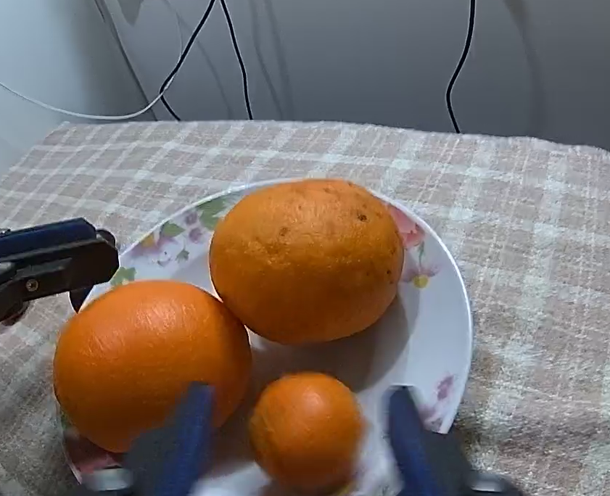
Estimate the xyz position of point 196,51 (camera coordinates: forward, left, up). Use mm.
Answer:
(533, 139, 258)

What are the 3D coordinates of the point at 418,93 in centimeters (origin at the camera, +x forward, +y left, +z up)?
(44.4, -12.0, 16.5)

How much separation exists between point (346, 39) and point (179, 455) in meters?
0.445

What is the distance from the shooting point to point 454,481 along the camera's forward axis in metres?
0.075

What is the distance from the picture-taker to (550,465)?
0.133m

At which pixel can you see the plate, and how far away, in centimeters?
[444,323], 15.8 centimeters

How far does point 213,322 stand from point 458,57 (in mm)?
370

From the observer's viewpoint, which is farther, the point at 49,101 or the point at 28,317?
the point at 49,101

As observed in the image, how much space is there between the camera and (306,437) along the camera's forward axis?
10.5 cm

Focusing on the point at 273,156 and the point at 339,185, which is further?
the point at 273,156

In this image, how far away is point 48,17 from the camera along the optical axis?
0.464 metres

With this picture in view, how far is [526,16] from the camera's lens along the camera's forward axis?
326 mm

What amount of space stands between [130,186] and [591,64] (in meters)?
0.418

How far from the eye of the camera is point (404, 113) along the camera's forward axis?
18.50 inches

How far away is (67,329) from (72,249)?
1.29 inches

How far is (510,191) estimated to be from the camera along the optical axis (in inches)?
9.34

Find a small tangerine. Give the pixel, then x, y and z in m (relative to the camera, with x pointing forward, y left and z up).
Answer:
(306, 429), at (0.106, -0.001, -0.045)

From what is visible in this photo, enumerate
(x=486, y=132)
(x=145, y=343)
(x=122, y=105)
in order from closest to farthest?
(x=145, y=343)
(x=486, y=132)
(x=122, y=105)

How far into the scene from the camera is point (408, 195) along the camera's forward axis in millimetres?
254
